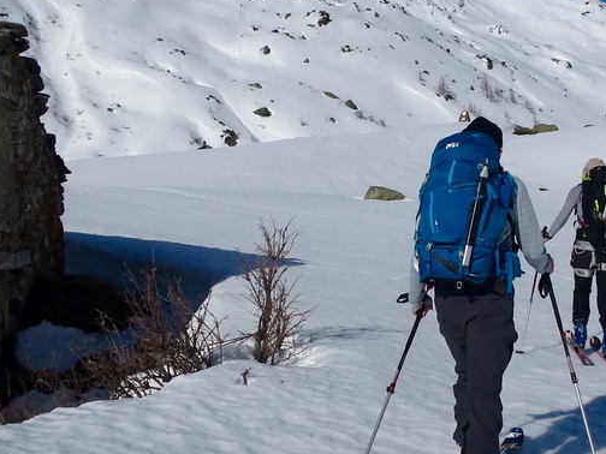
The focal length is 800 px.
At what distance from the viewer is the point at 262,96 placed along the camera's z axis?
61.3 metres

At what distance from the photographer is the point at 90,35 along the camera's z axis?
2569 inches

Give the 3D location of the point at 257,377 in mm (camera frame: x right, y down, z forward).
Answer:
(-343, 1173, 6403)

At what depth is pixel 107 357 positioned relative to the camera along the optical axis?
26.4ft

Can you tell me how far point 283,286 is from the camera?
755 cm

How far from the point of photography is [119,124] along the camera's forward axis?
54.8 meters

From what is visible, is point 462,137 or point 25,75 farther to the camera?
point 25,75

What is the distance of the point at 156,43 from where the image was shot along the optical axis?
218ft

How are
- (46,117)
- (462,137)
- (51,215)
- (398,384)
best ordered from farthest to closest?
(46,117) → (51,215) → (398,384) → (462,137)

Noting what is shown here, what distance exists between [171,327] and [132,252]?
5.89 meters

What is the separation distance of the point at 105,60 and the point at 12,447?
2372 inches

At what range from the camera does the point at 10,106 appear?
10012 mm

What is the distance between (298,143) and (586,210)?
25422 millimetres

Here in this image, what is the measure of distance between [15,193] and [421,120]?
2323 inches

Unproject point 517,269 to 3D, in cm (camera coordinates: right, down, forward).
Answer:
(114, 22, 417)

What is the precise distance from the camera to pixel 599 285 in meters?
7.75

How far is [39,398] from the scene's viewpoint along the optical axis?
336 inches

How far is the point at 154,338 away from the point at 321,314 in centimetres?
283

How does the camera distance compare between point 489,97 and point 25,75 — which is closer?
point 25,75

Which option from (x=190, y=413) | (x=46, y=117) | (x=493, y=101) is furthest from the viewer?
(x=493, y=101)

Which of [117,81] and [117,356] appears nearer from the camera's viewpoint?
[117,356]

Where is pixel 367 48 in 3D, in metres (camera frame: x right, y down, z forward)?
(6.26, -17.31, 75.99)

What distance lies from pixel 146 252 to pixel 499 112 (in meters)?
65.0
